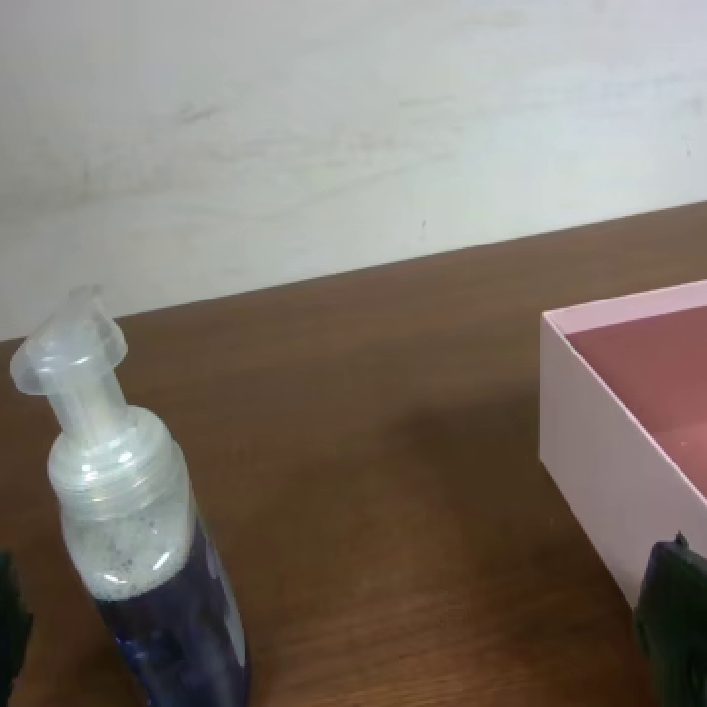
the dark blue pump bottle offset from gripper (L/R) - left 0.064 meters
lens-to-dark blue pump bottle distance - 0.202 meters
